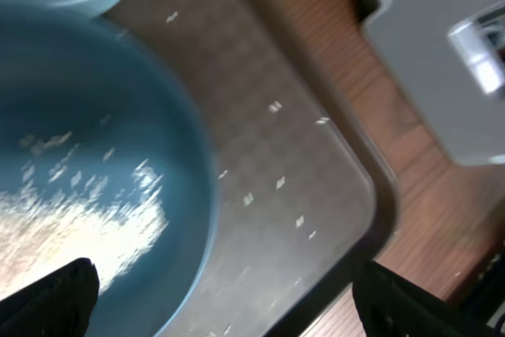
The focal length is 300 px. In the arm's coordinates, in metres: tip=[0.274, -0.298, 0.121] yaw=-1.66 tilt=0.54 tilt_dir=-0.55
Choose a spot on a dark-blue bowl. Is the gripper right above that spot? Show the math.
Dark-blue bowl: at (50, 93)
Where the gripper would land: (179, 221)
Offset right in the picture ≈ -0.083 m
Offset up in the picture ≈ 0.083 m
Picture right, in the arm's axes = (cos(yaw), sin(yaw)) = (cos(-1.66), sin(-1.66)) = (-0.089, -0.996)
Picture up, in the arm's axes = (-sin(yaw), cos(yaw)) = (0.996, -0.089)
Move = offset right · picture right + offset up · picture up = -0.083 · (-0.089, -0.996) + 0.083 · (0.996, -0.089) = (0.090, 0.075) m
Target = tip + move = (0.274, -0.298) + (0.090, 0.075) = (0.364, -0.223) m
Length of the move = √(0.090² + 0.075²) = 0.117 m
Lined up (within 0.02 m)? 0.117 ≥ 0.02, so no
